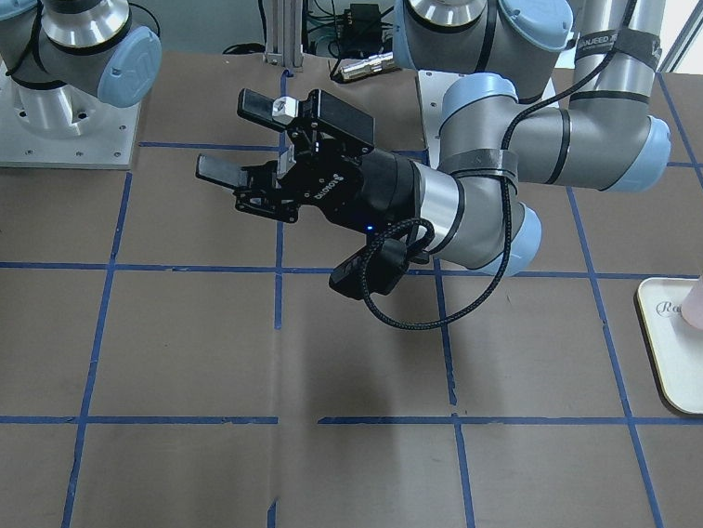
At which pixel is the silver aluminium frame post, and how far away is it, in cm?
(284, 17), 111.1 cm
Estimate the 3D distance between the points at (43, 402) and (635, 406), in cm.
79.9
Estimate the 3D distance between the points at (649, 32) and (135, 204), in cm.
74.3
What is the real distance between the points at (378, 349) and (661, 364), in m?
0.403
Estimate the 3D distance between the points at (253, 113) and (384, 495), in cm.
51.1
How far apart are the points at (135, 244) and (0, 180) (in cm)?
26.1
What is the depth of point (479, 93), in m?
0.630
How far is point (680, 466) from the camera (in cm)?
84.3
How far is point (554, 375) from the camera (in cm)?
90.4
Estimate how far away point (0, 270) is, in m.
0.947
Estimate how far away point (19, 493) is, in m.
0.794
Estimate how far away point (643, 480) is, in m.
0.834
